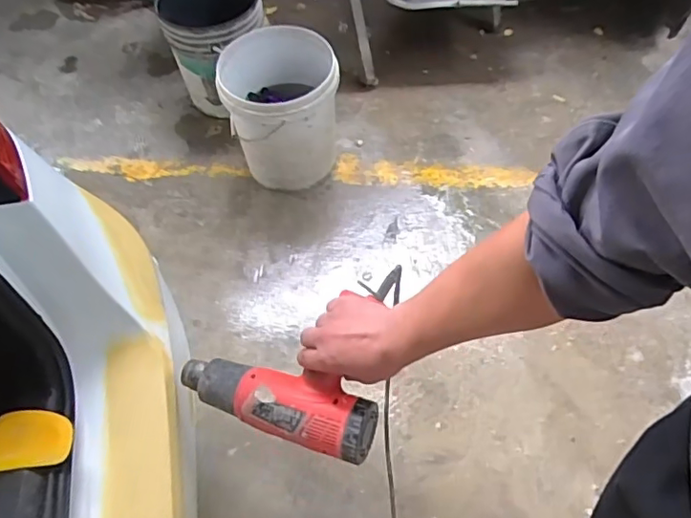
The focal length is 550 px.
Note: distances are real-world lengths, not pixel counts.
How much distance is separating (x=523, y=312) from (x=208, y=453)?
1019 mm

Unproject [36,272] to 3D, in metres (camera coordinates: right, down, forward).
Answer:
(-0.368, 0.016, 0.653)

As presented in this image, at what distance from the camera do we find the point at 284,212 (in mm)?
1630

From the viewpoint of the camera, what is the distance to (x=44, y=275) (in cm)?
65.9

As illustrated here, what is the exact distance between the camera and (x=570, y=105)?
5.962 feet

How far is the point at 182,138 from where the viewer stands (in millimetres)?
1845

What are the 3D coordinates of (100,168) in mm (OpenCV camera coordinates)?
(-799, -296, 1777)

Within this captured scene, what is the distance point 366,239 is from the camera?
1598 mm

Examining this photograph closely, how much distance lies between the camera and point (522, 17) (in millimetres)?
2016

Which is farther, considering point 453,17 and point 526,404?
point 453,17

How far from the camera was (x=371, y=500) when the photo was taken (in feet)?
4.056

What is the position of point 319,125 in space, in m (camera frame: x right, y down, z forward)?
(-0.070, -0.364, 1.485)

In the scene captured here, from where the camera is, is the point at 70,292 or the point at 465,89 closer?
the point at 70,292

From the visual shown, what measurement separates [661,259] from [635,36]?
6.940 ft

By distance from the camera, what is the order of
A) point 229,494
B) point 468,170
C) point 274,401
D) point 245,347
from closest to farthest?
1. point 274,401
2. point 229,494
3. point 245,347
4. point 468,170

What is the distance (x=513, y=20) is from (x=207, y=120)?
3.864 feet

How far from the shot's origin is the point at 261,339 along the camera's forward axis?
1.452m

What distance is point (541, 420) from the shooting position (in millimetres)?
1309

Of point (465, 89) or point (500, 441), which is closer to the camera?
point (500, 441)

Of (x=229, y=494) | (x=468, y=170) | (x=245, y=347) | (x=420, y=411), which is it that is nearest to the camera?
(x=229, y=494)

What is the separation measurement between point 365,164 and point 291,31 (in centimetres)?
45.7

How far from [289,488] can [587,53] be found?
1790mm

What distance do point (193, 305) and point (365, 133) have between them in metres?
0.772
